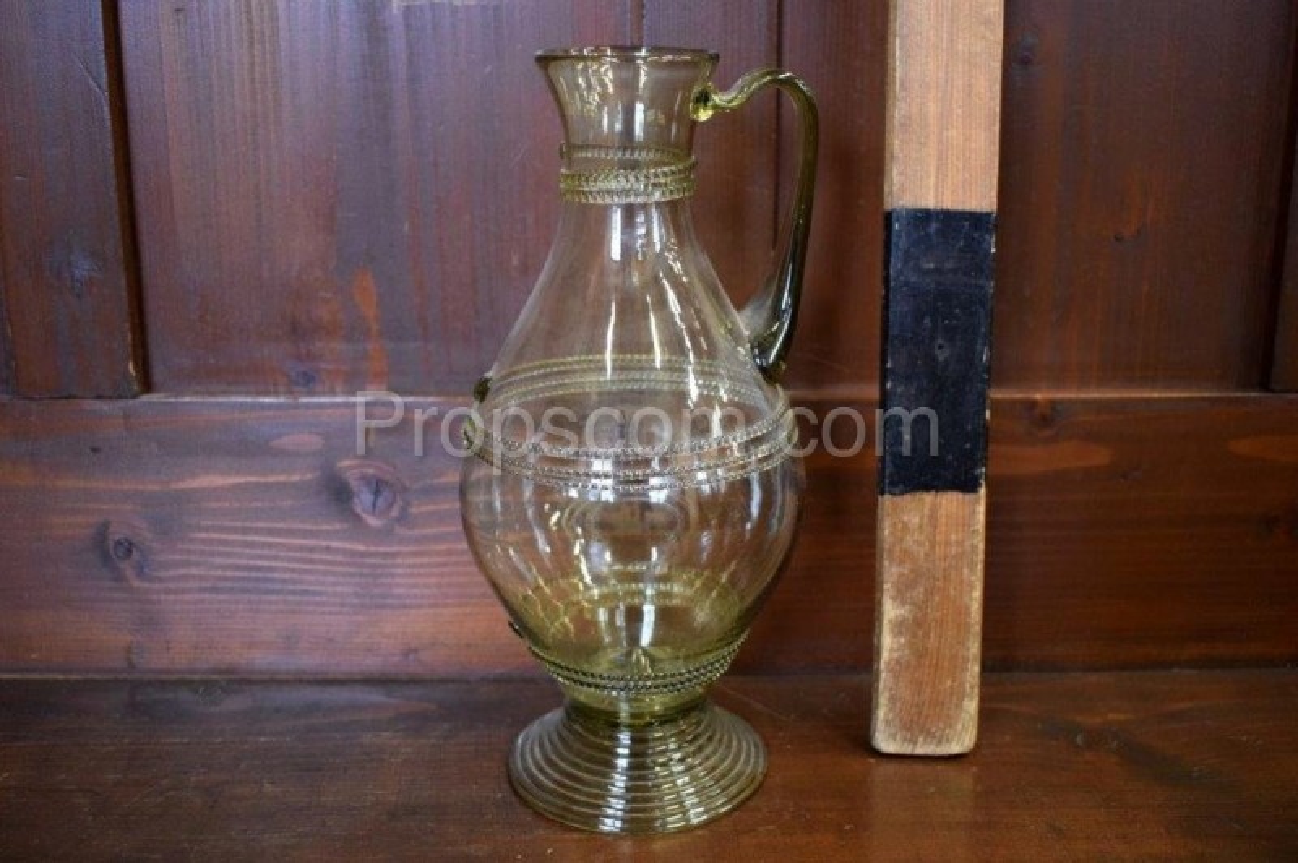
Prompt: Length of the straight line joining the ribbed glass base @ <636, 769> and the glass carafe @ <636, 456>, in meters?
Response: 0.114 meters.

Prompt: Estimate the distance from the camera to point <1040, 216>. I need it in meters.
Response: 0.819 meters.

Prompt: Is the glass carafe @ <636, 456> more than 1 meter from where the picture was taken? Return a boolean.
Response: False

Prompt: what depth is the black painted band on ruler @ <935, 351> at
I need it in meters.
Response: 0.759 meters.

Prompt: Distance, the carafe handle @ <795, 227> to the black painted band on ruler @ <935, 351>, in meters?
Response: 0.066 meters.

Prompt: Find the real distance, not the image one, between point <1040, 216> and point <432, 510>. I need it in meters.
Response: 0.260 meters.

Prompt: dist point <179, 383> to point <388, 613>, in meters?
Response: 0.121 meters.

